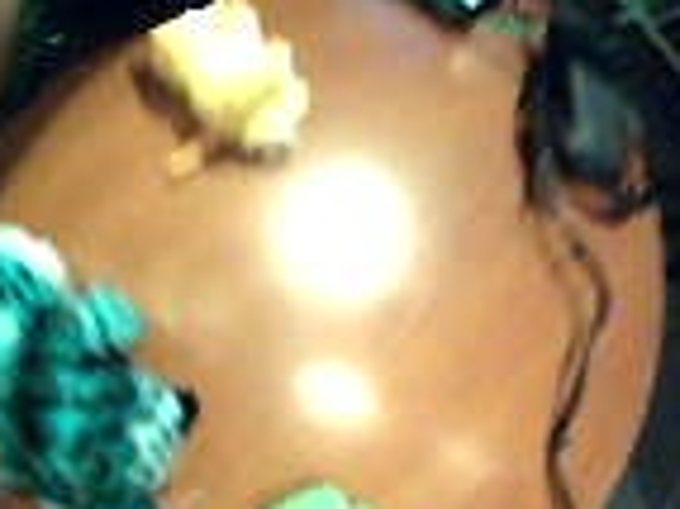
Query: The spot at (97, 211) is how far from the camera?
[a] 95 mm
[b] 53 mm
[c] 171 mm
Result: [c] 171 mm
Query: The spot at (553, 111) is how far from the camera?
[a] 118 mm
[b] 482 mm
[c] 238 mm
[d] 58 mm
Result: [c] 238 mm
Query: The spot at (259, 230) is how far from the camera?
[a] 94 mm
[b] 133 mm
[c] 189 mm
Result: [c] 189 mm
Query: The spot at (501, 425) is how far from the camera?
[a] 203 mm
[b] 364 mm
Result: [a] 203 mm
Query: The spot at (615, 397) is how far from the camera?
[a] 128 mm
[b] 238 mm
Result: [b] 238 mm
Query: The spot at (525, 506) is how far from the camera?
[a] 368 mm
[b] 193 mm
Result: [b] 193 mm
